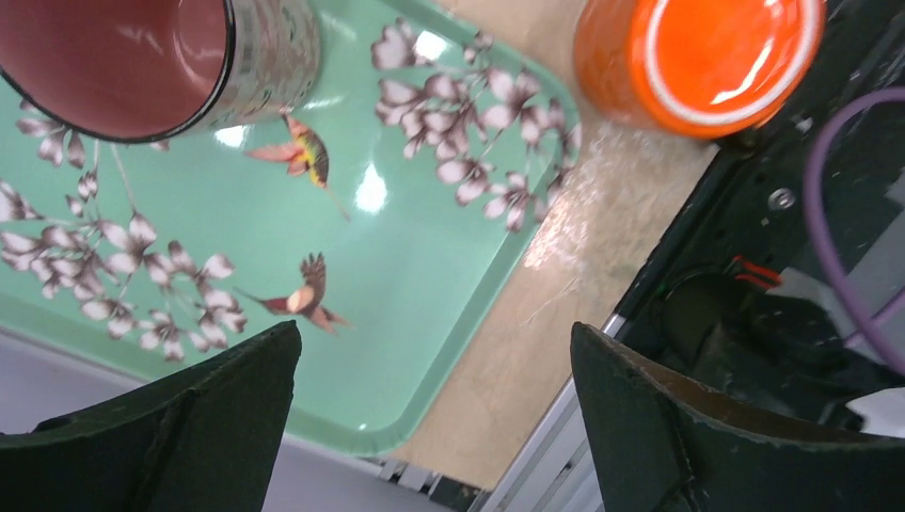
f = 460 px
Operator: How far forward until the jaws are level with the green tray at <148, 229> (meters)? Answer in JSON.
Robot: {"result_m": 0.134}
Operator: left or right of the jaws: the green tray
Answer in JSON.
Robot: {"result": "left"}
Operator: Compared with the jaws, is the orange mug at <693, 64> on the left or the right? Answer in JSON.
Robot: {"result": "right"}
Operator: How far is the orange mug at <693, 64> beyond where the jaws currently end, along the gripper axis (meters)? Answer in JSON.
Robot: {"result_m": 0.109}
